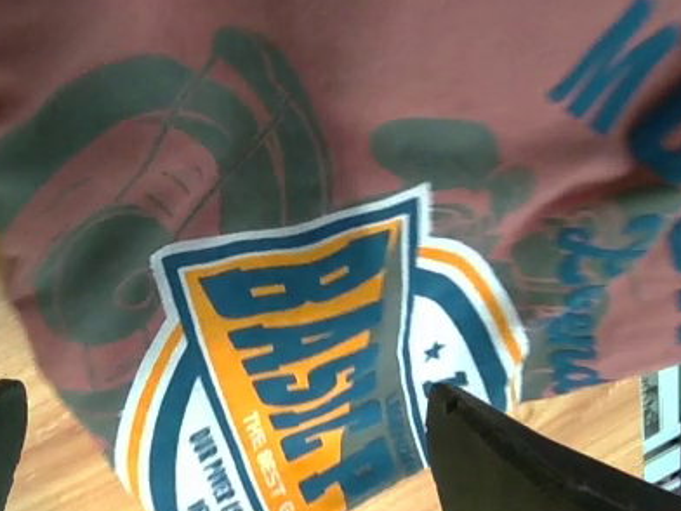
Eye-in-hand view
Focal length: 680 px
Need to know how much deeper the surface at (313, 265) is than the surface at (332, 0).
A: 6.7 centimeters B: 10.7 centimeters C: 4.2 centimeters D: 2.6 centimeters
D
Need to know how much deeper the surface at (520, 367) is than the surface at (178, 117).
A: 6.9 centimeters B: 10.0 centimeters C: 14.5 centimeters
A
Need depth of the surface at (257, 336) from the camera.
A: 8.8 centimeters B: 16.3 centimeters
B
